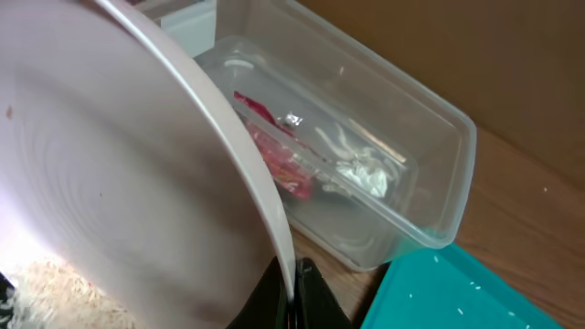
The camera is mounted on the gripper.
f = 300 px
TCP correction for the large teal tray seen at <441, 291>: 6.2 inches to the right, 7.2 inches down
fingertip plane to the large teal tray seen at <441, 291>: 5.8 inches
